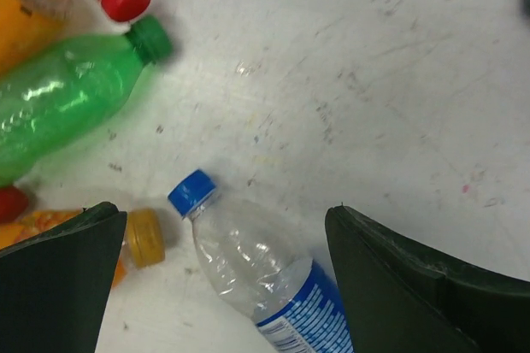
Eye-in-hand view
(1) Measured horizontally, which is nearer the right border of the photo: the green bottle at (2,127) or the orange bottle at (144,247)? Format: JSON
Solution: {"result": "the orange bottle"}
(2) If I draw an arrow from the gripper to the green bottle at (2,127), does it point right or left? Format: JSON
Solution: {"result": "left"}
